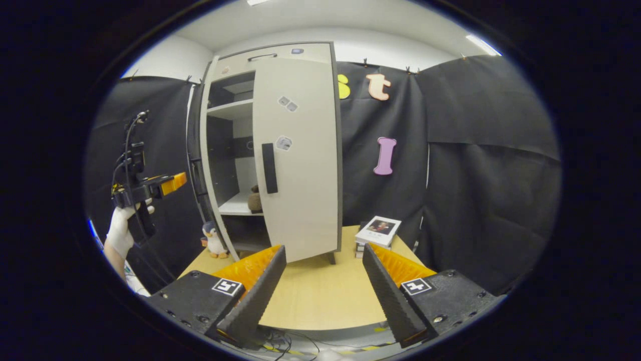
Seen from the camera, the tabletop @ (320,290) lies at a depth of 50 cm.
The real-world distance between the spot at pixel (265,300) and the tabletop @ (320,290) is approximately 57 cm.
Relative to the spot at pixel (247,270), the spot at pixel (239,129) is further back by 66 cm.
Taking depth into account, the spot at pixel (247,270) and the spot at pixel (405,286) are 11 cm apart.
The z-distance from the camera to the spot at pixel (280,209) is 47 cm.
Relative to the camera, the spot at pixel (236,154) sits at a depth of 78 cm.
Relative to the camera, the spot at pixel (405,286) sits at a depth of 6 cm.
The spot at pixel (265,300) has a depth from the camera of 8 cm.
